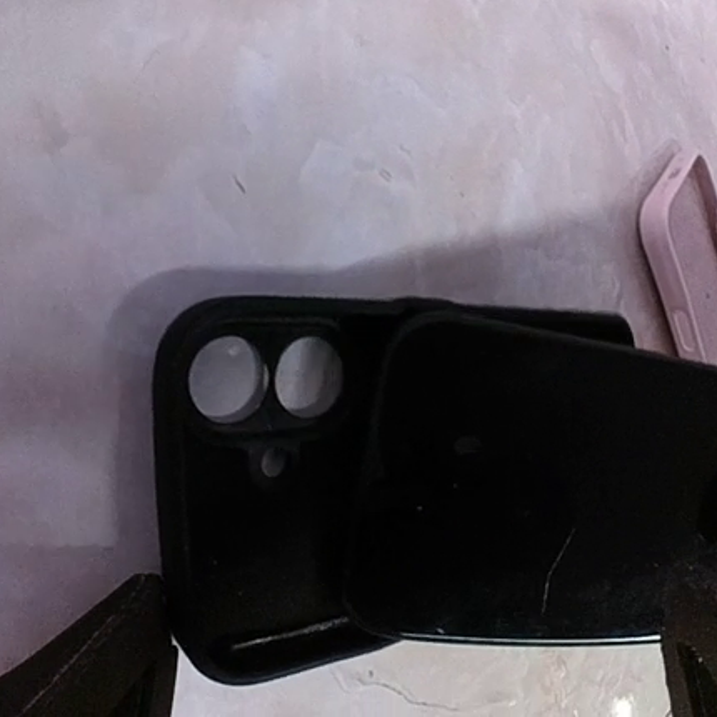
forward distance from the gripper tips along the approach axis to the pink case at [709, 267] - 18.4 cm.
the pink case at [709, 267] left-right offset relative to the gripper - 14.7 cm right.
